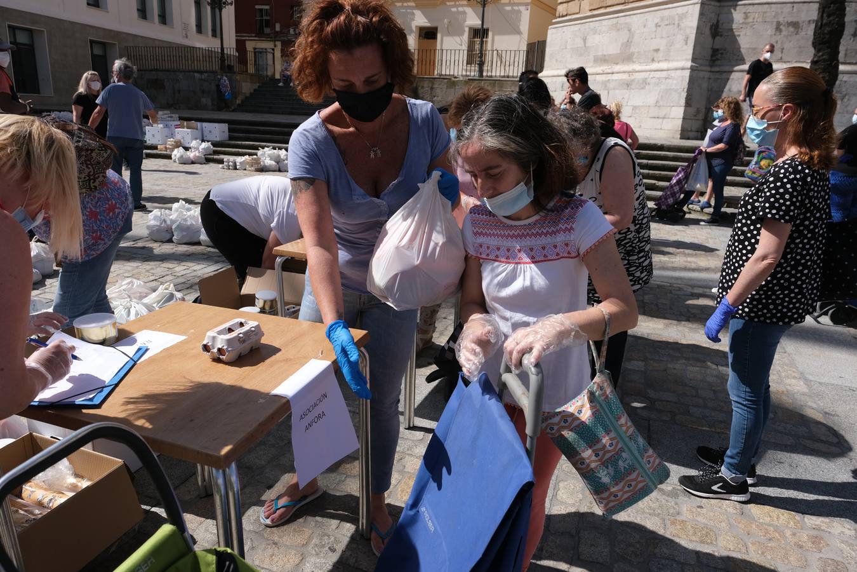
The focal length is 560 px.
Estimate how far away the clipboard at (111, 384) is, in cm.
152.2
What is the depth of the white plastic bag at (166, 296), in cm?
376.6
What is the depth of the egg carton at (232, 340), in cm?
180.3
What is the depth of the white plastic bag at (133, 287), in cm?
407.0
